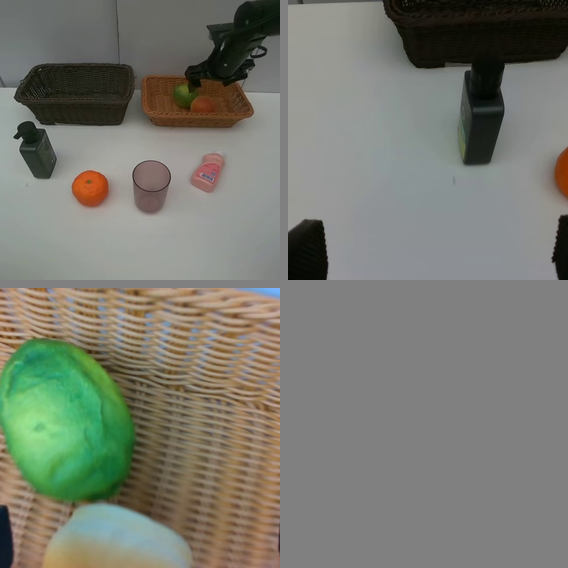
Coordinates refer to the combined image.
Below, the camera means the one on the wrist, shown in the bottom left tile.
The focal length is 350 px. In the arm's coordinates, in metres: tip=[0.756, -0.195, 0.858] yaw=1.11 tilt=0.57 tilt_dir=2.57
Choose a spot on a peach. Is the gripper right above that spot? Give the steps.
Peach: pixel (117, 536)
Where the gripper would land: (130, 509)
Offset right in the picture: about -0.007 m
Offset up in the picture: about -0.011 m
Picture right, in the arm's axes = (cos(yaw), sin(yaw)) = (cos(1.11), sin(1.11)) = (0.445, 0.896)
Picture up, in the arm's axes = (-sin(yaw), cos(yaw)) = (-0.896, 0.445)
Move = offset right * picture right + offset up * picture up = -0.007 * (0.445, 0.896) + (-0.011) * (-0.896, 0.445) = (0.007, -0.011) m
Target = tip + move = (0.756, -0.195) + (0.007, -0.011) = (0.763, -0.206) m
Distance to move = sqrt(0.007^2 + (-0.011)^2) = 0.013 m
Lined up (within 0.02 m)? 0.013 < 0.02, so yes
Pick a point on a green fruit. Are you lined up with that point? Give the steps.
Green fruit: pixel (64, 420)
Where the gripper would land: (130, 509)
Offset right in the picture: about -0.032 m
Offset up in the picture: about 0.041 m
Picture right, in the arm's axes = (cos(yaw), sin(yaw)) = (cos(1.11), sin(1.11)) = (0.445, 0.896)
Picture up, in the arm's axes = (-sin(yaw), cos(yaw)) = (-0.896, 0.445)
Move = offset right * picture right + offset up * picture up = -0.032 * (0.445, 0.896) + 0.041 * (-0.896, 0.445) = (-0.051, -0.010) m
Target = tip + move = (0.756, -0.195) + (-0.051, -0.010) = (0.705, -0.205) m
Distance to move = sqrt((-0.051)^2 + (-0.010)^2) = 0.052 m
Lined up (within 0.02 m)? 0.052 >= 0.02, so no
